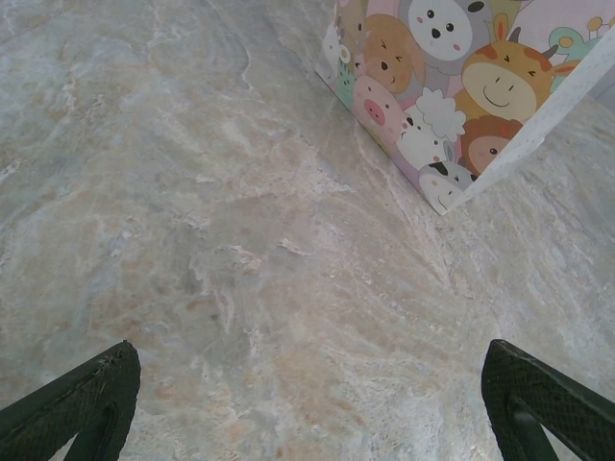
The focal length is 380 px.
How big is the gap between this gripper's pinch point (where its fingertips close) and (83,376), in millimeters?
51

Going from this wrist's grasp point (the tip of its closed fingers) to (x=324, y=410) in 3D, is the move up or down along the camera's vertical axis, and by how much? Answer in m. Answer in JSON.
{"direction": "down", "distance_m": 0.082}

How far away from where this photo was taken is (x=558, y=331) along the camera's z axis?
311 mm

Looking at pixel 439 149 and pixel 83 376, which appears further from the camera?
pixel 439 149

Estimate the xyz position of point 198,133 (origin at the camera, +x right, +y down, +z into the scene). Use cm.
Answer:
(-9.5, -8.8, 33.2)

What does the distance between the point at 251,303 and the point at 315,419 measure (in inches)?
3.42

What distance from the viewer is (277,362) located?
25.1cm

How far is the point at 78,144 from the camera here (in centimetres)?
30.0

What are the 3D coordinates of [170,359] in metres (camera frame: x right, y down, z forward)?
(-0.086, 0.081, 0.237)

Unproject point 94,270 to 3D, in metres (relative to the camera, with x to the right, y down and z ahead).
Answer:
(-0.144, 0.026, 0.254)

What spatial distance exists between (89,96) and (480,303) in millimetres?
378

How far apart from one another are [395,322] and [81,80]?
34.1 cm

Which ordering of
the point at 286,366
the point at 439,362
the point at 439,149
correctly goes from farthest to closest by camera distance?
the point at 439,149 → the point at 439,362 → the point at 286,366

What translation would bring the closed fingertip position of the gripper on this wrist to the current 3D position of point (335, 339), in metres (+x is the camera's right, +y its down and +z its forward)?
(0.019, 0.043, 0.171)

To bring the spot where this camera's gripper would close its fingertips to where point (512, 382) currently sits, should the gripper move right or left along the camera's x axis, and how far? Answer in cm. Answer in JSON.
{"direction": "right", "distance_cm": 4.4}

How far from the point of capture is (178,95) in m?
0.35

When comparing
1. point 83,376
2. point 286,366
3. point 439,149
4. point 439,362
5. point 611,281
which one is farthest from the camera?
point 611,281

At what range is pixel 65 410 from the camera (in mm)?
68

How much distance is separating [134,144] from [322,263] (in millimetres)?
184

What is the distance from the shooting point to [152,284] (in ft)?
0.85

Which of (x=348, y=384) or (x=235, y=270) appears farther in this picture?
(x=235, y=270)

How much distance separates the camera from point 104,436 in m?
0.08

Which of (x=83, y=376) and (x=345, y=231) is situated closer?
(x=83, y=376)

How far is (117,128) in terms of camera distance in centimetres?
31.6

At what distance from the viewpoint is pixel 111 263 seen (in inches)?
10.19

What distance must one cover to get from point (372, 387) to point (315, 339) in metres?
0.05

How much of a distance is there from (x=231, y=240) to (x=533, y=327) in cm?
25.7
